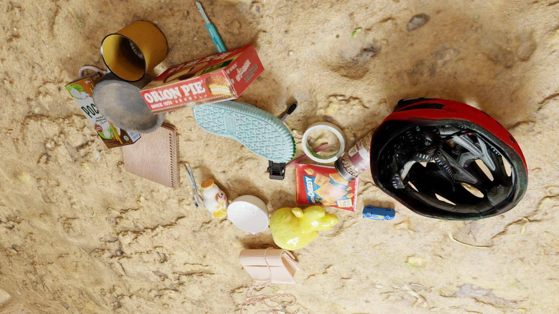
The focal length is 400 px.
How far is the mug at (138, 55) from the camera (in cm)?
83.1
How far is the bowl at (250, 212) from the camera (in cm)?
105.8
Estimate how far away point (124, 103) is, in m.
0.879
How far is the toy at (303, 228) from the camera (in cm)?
100.1
